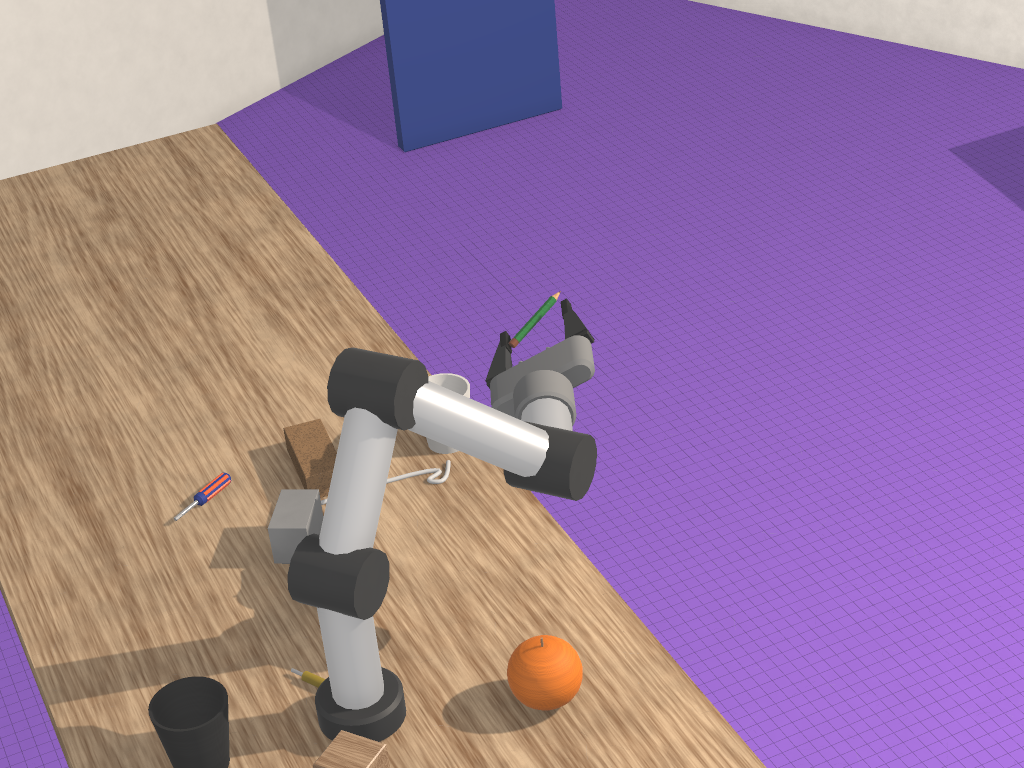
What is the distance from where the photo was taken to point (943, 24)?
199.25 inches

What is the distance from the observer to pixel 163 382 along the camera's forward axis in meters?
2.416

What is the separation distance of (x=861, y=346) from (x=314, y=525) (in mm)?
2058

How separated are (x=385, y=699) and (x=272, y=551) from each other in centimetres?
30.7

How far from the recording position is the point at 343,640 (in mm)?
1767

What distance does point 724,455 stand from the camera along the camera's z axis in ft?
11.826

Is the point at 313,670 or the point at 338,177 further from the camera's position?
the point at 338,177

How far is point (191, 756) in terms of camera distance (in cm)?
176.7

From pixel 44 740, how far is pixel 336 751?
1492mm

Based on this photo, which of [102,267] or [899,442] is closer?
[102,267]

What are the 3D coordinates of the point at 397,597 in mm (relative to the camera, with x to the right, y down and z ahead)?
(-123, 230, 2009)

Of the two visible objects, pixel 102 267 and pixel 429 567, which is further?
pixel 102 267

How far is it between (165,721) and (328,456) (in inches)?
18.43

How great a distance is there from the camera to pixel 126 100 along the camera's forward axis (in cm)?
482.9

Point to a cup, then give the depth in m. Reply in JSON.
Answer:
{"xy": [193, 722], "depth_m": 1.824}

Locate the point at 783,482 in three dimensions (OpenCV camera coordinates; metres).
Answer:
(0.512, 0.186, 3.516)

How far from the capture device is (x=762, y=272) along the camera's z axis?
13.717 feet

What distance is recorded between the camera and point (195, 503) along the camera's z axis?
7.115 ft

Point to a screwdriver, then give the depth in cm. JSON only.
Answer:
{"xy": [207, 492], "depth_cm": 217.7}
